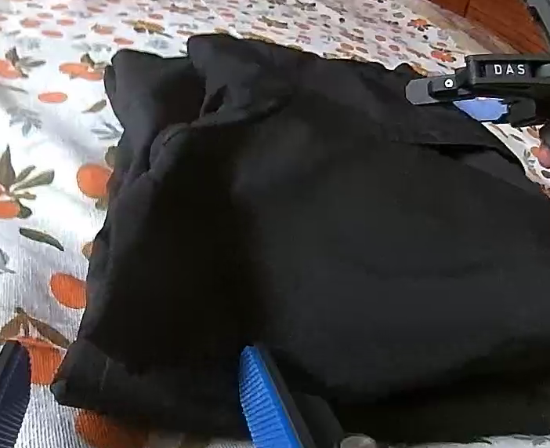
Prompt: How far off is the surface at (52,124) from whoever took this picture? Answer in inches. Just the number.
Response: 10.7

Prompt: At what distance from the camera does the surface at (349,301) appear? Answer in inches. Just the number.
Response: 5.5

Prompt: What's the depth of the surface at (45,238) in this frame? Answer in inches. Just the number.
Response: 7.8

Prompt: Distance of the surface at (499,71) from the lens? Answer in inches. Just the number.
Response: 11.0

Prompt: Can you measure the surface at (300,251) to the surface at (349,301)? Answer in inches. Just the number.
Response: 0.8

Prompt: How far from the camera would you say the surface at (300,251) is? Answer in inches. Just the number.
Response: 5.8

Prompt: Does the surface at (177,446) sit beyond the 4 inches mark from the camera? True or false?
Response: True

